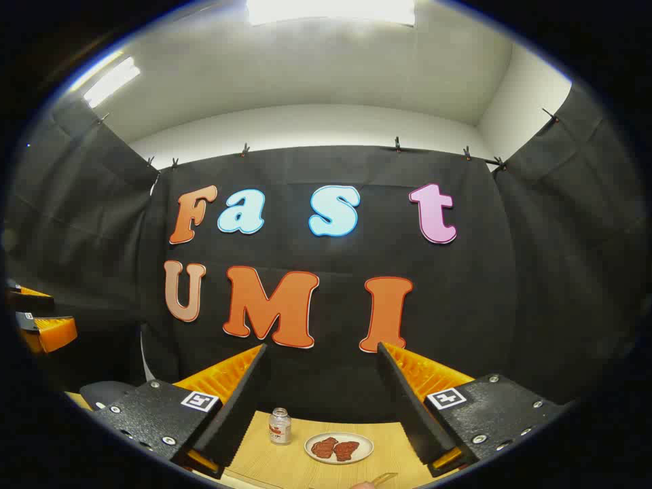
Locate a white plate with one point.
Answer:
[339,447]

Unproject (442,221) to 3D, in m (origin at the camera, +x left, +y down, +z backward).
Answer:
(-0.453, -0.102, -0.761)

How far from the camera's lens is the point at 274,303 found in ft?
2.409

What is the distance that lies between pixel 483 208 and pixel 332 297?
770 mm

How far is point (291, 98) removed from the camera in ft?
6.811

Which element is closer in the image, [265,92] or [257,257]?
[257,257]

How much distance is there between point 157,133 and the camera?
7.198ft

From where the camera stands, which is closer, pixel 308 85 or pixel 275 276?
pixel 275 276

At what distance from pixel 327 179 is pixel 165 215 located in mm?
868

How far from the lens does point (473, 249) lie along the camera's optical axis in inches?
27.85

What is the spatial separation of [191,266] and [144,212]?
19.05 inches

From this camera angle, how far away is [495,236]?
70.7cm

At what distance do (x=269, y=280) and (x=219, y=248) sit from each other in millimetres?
281

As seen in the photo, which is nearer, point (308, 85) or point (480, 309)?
point (480, 309)

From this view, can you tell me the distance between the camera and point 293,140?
6.507 feet

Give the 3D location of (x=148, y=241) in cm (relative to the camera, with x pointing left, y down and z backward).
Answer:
(90.5, -2.3, -84.3)

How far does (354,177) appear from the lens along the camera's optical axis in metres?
0.875

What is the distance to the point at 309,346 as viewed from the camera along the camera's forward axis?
67.6 centimetres

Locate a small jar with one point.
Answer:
(280, 426)
